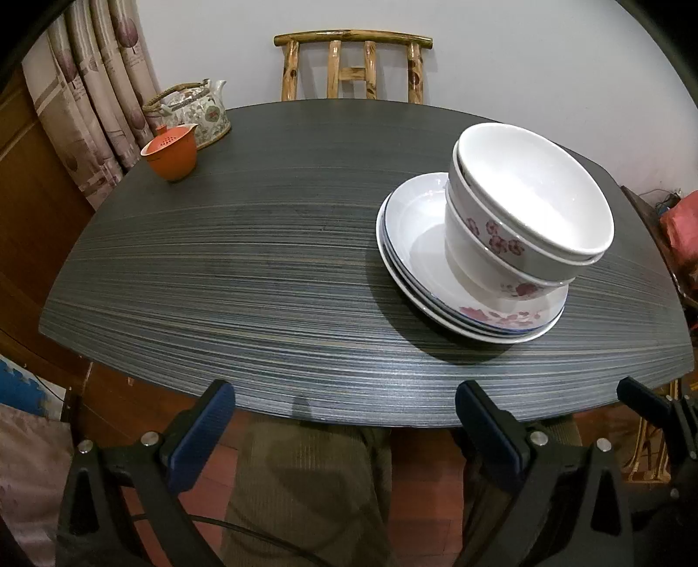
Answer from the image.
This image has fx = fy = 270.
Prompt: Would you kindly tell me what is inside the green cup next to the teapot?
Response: The cup is actually orange, not green.

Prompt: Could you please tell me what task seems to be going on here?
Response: Stacking or clearing dishes

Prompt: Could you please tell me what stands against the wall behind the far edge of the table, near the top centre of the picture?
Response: It is a chair that looks like it is made of bamboo.

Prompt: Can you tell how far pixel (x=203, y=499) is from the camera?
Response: 61.0 centimetres.

